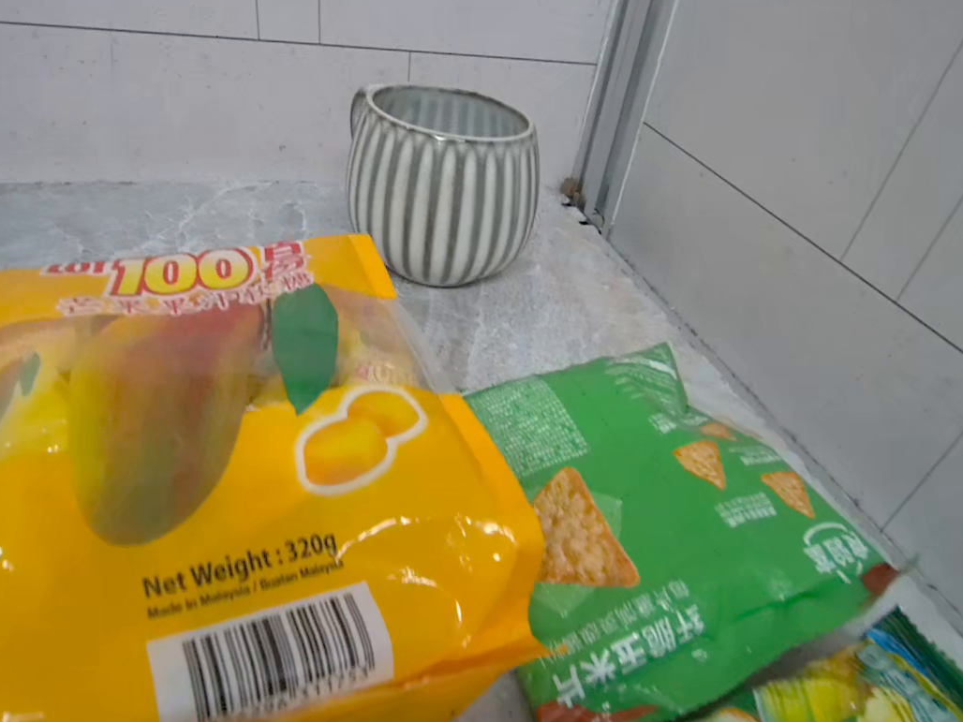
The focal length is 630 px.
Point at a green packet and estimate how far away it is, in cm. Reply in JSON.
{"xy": [704, 562], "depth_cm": 18.6}
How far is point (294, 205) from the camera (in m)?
0.39
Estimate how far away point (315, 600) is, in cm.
13.8
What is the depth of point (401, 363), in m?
0.18
